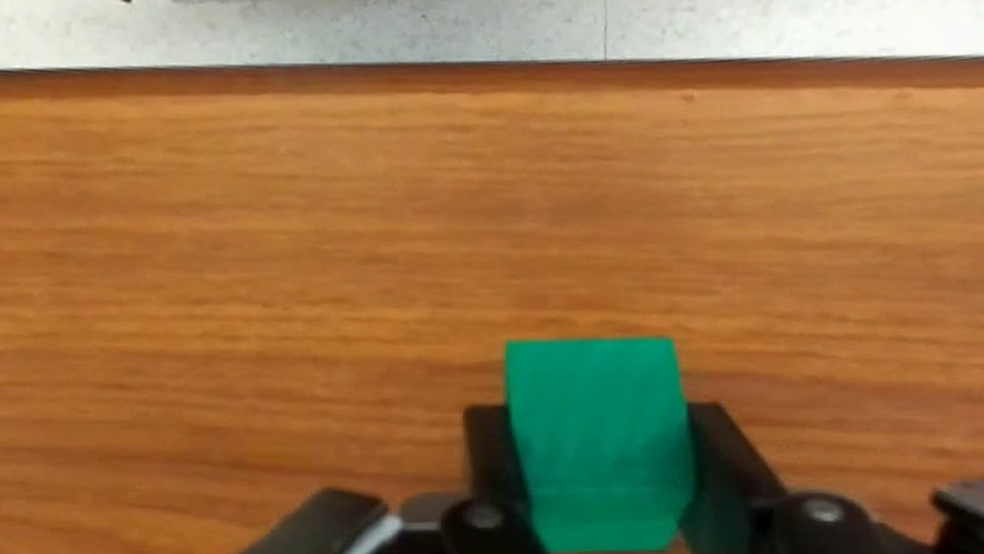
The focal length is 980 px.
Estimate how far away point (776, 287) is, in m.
0.215
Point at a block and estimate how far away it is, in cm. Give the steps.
Position in the image: (598, 417)
Opposite edges: (597, 341), (603, 550)
Apparent size = √((603 - 597)² + (550 - 341)²) = 209 px
Physical size ≈ 3.5 cm
Depth = focal length × physical size / apparent size = 980 × 3.5 / 209 = 16.4 cm
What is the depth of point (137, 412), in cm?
23.9
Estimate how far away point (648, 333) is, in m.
0.220
